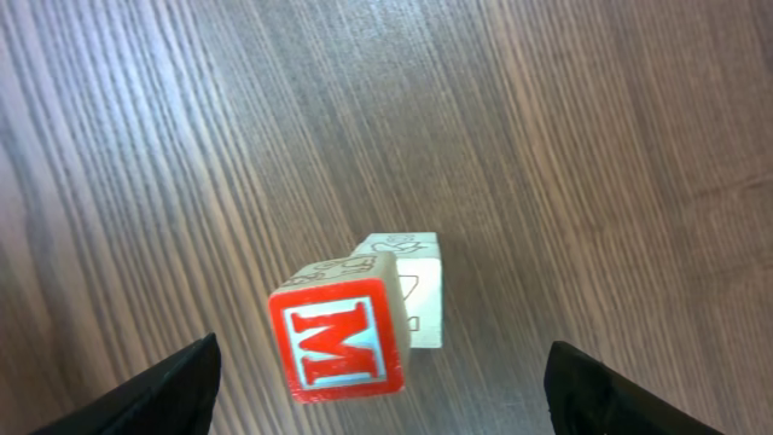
How far away from the viewer does the cube @ (x=339, y=319) sit? Roughly is fine.
approx. 9 cm
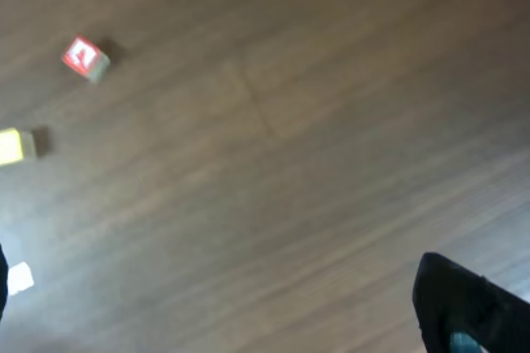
How far away from the viewer does the pale wooden cube @ (x=11, y=142) sit? Roughly is fine.
approx. 42 cm
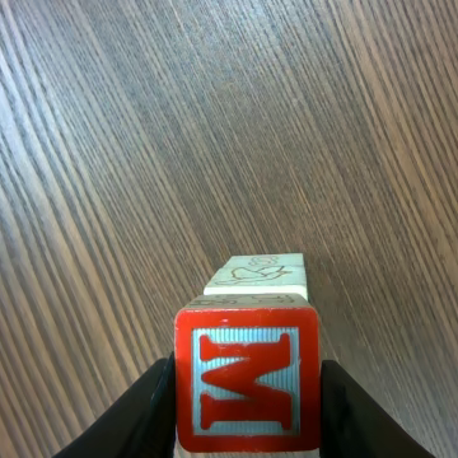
How far away from the viewer does the animal-marked cube @ (x=247, y=335) sit? Roughly is fine.
approx. 9 cm
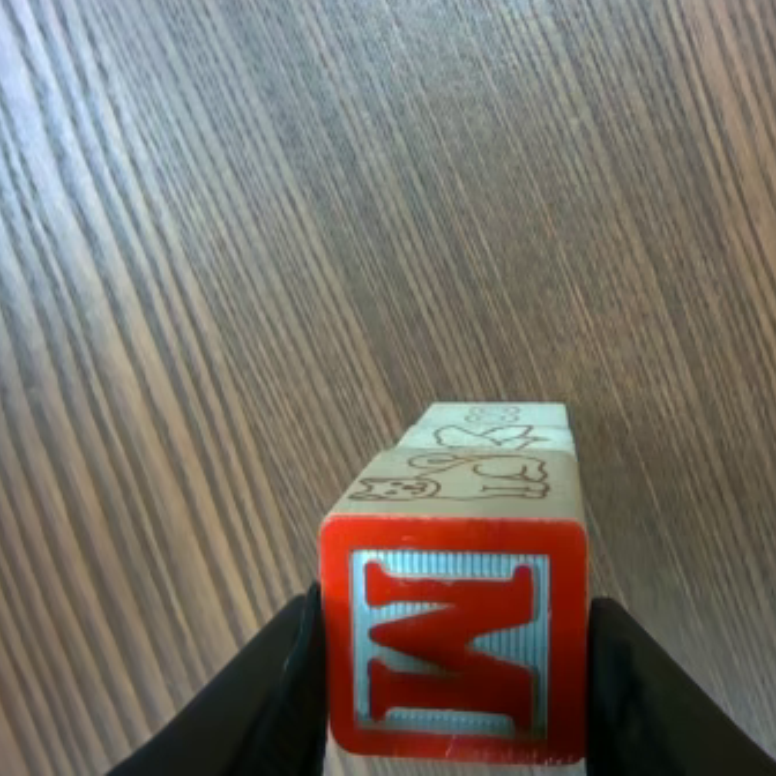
How far away from the viewer does the animal-marked cube @ (x=451, y=532) sit? Roughly is fine.
approx. 8 cm
